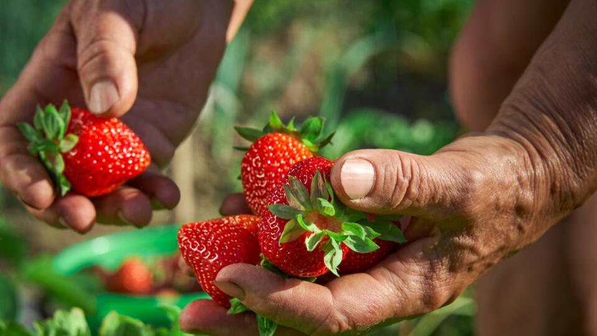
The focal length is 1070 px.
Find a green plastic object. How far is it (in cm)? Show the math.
Position in the image: (113, 259)
Edges: (63, 250), (208, 297)
Apparent size = √((208 − 63)² + (297 − 250)²) = 152 px
Actual size ≈ 13.8 cm
Depth = focal length × actual size / apparent size = 1070 × 13.8 / 152 = 97.1 cm
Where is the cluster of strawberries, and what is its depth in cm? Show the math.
Position in the image: (288, 215)
Edges: (178, 232), (397, 217)
Apparent size = √((397 − 178)² + (232 − 217)²) = 220 px
Actual size ≈ 10.2 cm
Depth = focal length × actual size / apparent size = 1070 × 10.2 / 220 = 49.6 cm
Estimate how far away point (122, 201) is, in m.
0.624
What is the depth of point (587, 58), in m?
0.559
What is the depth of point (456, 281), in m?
0.544
